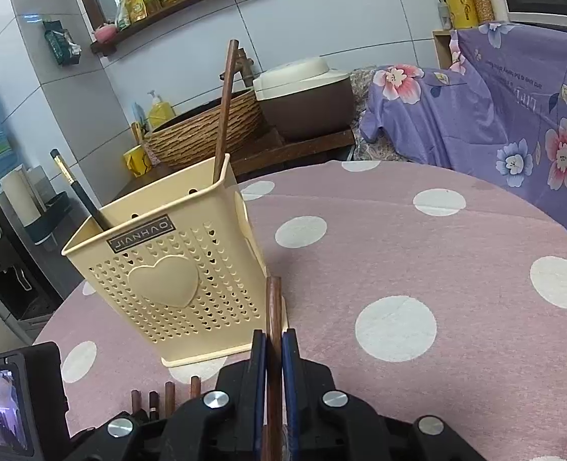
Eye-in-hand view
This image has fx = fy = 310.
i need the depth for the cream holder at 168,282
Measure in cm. 22.0
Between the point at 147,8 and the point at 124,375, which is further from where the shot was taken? point at 147,8
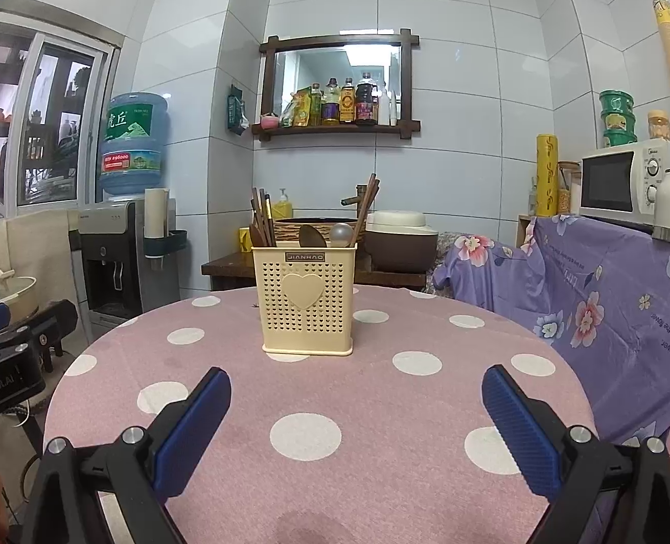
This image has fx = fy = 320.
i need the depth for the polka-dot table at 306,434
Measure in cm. 27.3
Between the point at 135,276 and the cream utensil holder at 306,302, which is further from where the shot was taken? point at 135,276
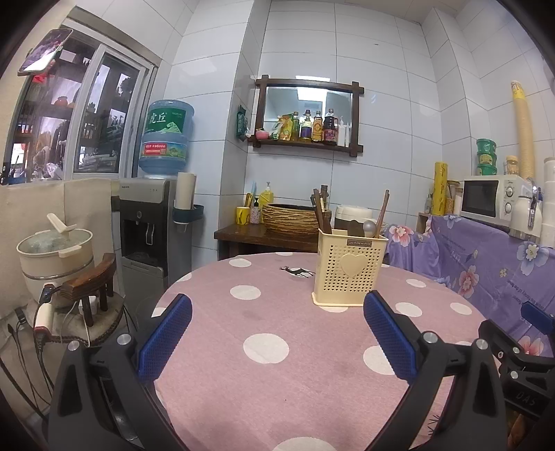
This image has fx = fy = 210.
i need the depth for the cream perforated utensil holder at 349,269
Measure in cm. 40.4
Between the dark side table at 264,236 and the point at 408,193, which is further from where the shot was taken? point at 408,193
